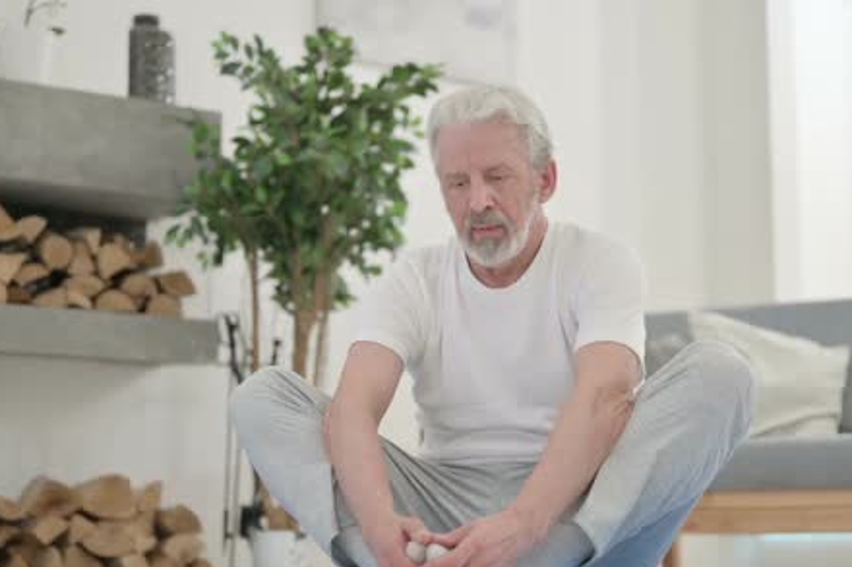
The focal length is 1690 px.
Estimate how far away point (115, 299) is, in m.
4.586
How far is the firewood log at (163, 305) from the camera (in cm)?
466.0
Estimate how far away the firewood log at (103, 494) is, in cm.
450.4
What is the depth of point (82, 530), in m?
4.441
